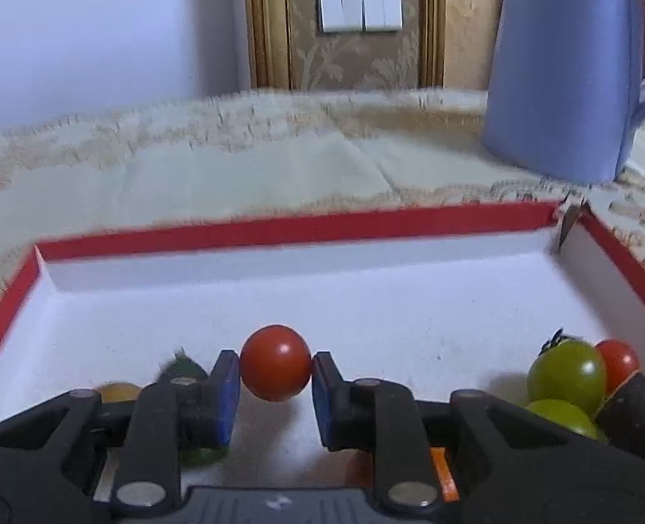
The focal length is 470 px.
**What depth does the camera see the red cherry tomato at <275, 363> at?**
139mm.

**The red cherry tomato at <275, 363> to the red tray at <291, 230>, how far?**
106mm.

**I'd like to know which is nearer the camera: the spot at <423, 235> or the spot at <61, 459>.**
The spot at <61, 459>.

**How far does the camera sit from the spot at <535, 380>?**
164mm.

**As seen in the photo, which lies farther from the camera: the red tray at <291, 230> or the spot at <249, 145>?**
The spot at <249, 145>.

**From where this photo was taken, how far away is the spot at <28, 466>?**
58mm.

